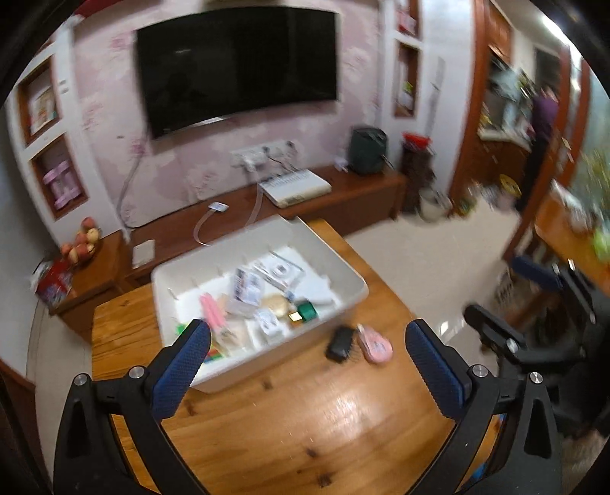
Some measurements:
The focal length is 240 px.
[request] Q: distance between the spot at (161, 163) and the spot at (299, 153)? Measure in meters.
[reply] Best guess: 0.818 meters.
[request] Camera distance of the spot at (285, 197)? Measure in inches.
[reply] About 44.7 inches from the camera.
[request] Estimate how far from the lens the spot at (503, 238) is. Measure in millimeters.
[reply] It's about 1486 millimeters away.
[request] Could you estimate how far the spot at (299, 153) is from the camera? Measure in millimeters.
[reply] Looks like 1360 millimeters.
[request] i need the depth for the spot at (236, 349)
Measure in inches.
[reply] The depth is 13.9 inches.
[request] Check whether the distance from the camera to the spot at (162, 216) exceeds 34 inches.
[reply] Yes
